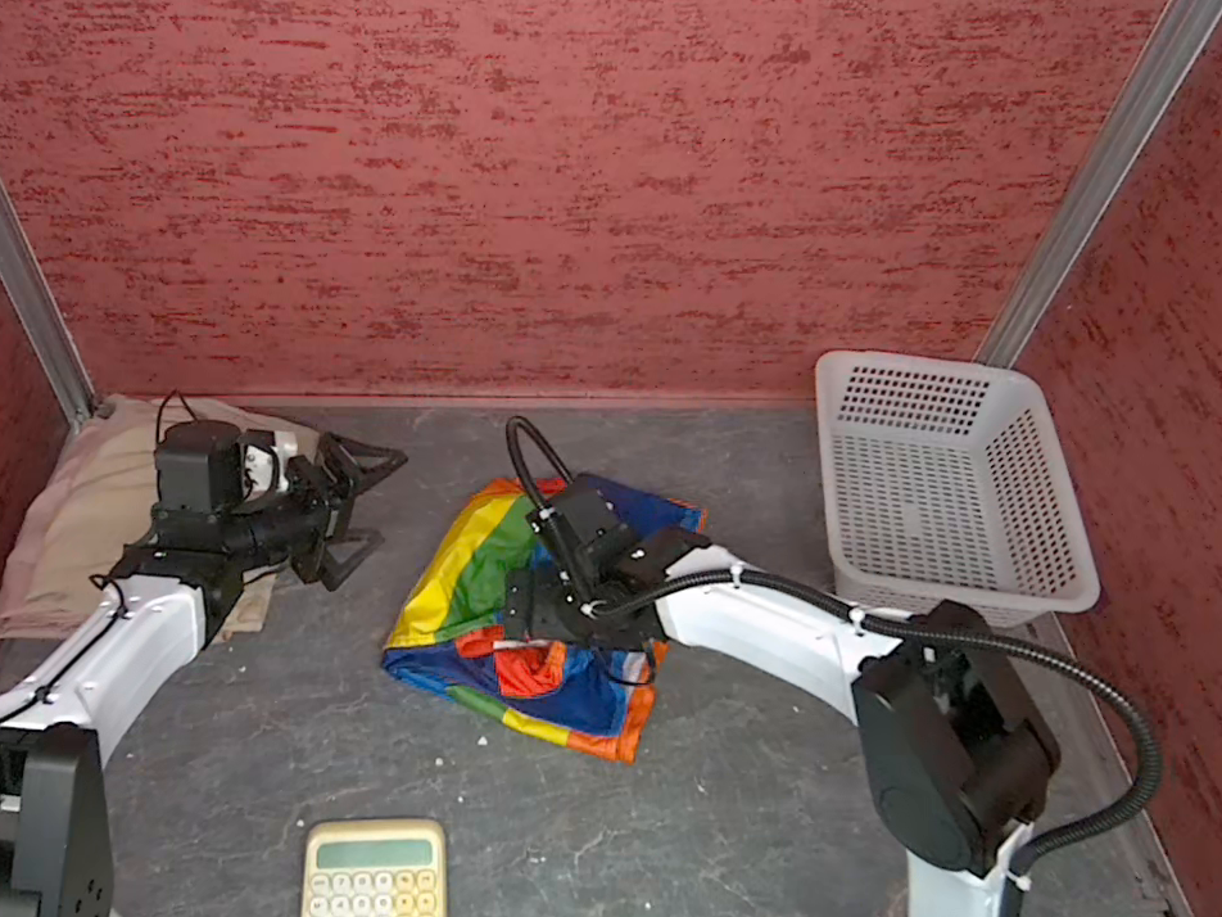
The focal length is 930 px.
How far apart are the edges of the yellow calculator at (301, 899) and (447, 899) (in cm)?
12.9
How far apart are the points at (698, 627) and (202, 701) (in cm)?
55.4
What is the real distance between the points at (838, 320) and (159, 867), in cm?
99.6
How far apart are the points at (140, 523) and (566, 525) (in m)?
0.528
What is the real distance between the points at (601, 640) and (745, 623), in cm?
25.6
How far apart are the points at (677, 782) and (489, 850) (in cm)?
19.7
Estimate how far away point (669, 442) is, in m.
1.213
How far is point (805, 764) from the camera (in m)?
0.929
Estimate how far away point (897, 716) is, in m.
0.503
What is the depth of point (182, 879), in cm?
84.9
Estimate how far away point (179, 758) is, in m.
0.928
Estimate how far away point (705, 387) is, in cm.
126.7
